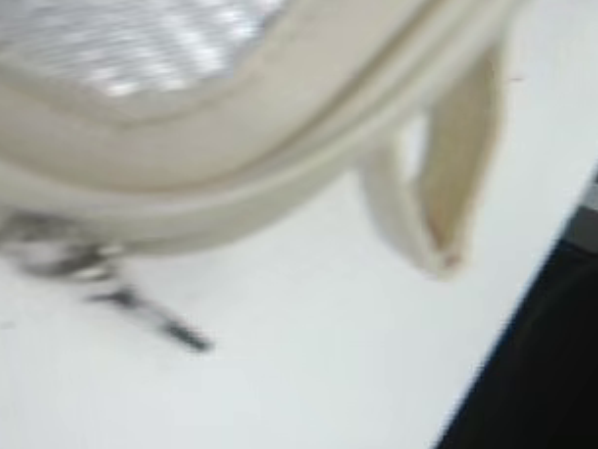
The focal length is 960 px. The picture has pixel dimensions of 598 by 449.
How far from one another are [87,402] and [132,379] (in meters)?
0.012

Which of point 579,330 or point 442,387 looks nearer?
point 442,387

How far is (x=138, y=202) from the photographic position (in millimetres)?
104

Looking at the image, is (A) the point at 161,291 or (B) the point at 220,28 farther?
(A) the point at 161,291

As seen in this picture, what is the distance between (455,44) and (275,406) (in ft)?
0.542

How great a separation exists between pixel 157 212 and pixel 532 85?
0.200m

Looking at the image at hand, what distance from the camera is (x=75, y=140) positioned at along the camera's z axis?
0.101 metres

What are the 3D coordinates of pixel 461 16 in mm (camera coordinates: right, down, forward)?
(20, -25, 116)

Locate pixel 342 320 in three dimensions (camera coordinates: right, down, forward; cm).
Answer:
(1.2, 2.7, 26.8)

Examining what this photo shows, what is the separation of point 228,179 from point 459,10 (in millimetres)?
35

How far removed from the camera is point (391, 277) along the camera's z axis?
27.1 centimetres

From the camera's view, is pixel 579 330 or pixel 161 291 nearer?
pixel 161 291

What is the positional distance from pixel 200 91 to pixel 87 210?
18 mm

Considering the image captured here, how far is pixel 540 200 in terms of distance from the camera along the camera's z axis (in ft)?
0.930

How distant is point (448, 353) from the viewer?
276mm

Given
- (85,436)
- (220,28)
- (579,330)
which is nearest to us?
(220,28)

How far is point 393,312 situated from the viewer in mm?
272

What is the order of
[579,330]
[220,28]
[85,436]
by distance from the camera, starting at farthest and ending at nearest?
[579,330] > [85,436] > [220,28]

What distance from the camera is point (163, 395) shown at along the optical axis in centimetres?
25.4

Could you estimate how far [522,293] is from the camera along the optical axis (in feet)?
0.927

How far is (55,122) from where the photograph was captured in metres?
0.101

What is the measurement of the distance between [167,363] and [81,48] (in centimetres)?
16.2

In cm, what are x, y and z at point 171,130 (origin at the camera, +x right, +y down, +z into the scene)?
(-1.4, -1.0, 10.6)
